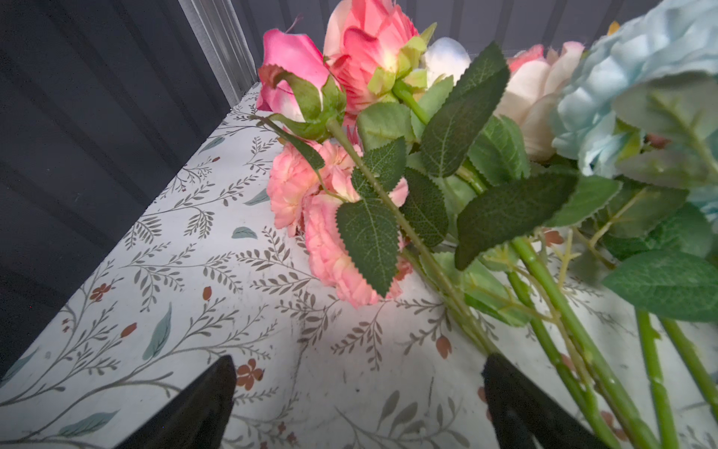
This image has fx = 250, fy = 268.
Which side of the pink rose at pixel [539, 75] would I tap, right or left as seen in the image, to move it closer to the pink ruffled bloom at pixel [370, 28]?
=> right
For an arm entering from the right edge of the camera's view, which of the pink rose at pixel [539, 75] or the pink ruffled bloom is first in line?
=> the pink rose
